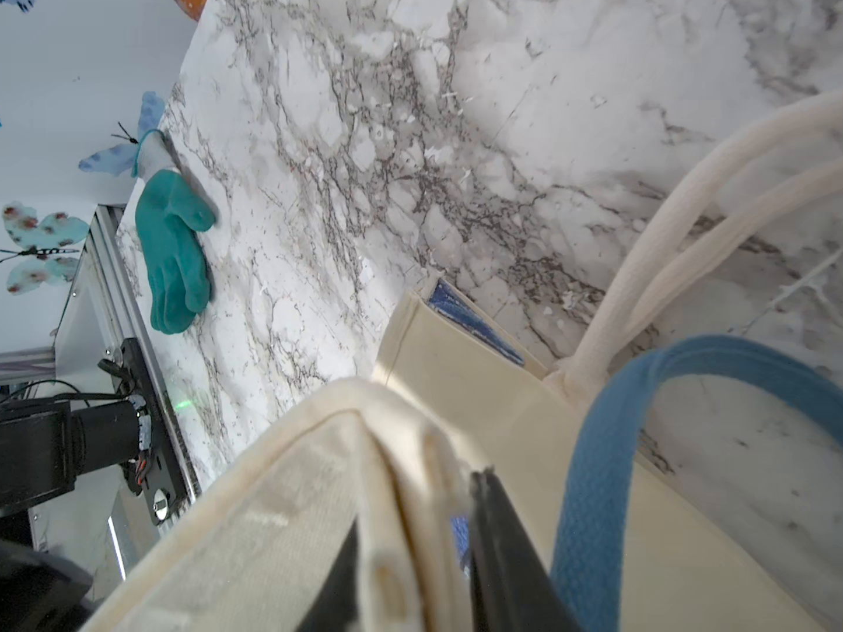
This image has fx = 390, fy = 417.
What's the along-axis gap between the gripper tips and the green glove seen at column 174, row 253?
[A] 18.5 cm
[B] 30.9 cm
[B]
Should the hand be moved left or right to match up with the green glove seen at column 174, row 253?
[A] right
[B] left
[B]
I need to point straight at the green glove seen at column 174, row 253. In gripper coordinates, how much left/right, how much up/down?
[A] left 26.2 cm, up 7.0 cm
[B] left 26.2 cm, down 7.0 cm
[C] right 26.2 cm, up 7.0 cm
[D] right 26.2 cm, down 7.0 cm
[B]
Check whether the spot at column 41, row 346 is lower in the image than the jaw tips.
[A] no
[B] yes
[A]
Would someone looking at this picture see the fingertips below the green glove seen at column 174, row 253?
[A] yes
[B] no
[A]
